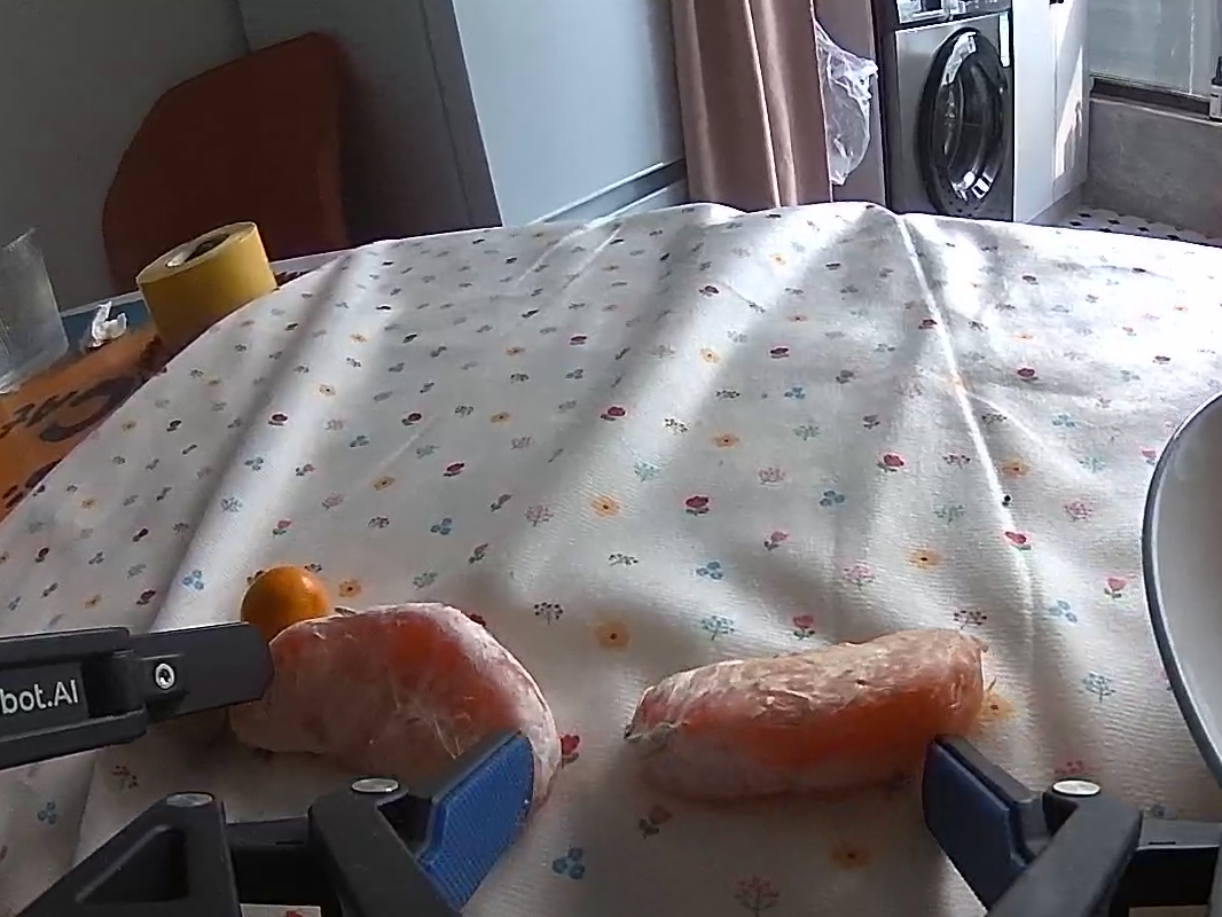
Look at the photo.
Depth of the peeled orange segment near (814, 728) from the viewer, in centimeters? 15.6 centimeters.
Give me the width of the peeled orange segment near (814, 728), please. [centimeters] 2.9 centimeters.
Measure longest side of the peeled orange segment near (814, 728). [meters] 0.073 meters.
